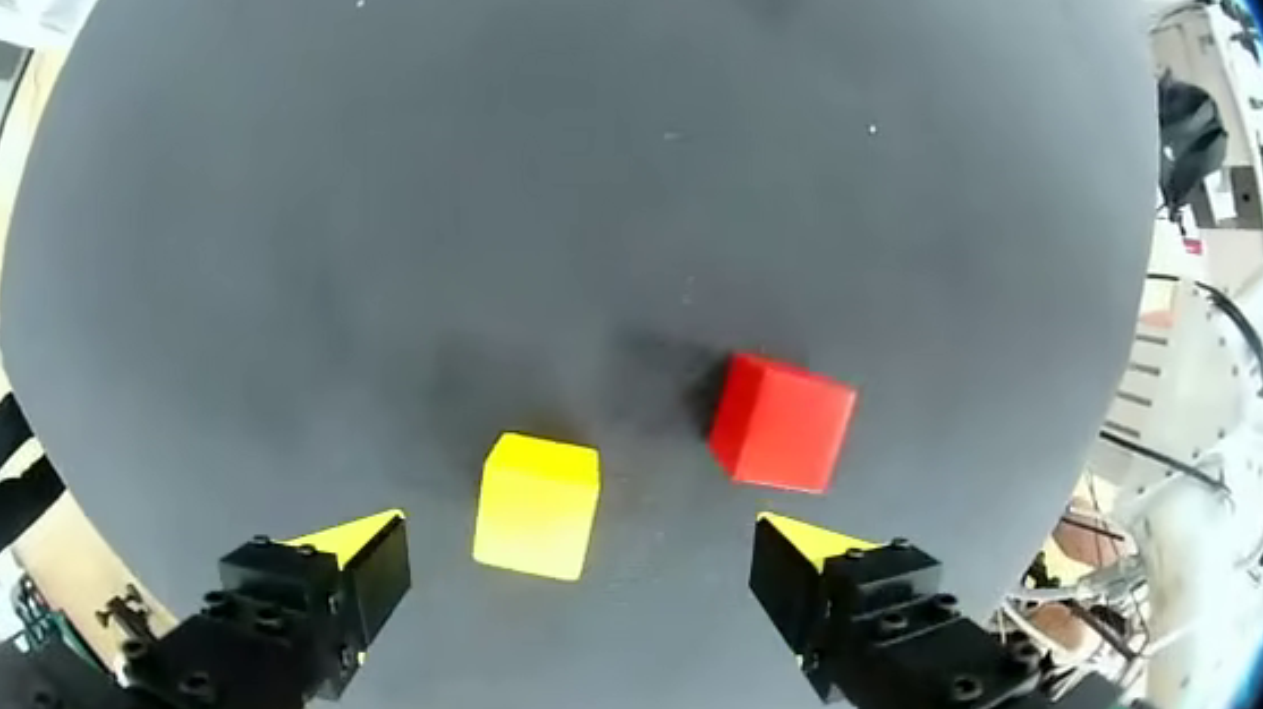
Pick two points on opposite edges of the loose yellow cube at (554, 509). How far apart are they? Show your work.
Actual size ≈ 3.0 cm
Edge pixels: (479, 495), (595, 518)
Size in the image = √((595 − 479)² + (518 − 495)²) = 118 px
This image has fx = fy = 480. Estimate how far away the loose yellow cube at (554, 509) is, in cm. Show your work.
Depth = focal length × actual size ÷ size in the image = 480 × 3.0 ÷ 118 = 12.2 cm
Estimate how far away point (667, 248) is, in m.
0.138
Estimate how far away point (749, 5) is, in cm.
12.6
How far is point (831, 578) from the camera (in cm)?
6.7
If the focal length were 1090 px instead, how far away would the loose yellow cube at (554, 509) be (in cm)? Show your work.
Depth = focal length × actual size ÷ size in the image = 1090 × 3.0 ÷ 118 = 27.7 cm
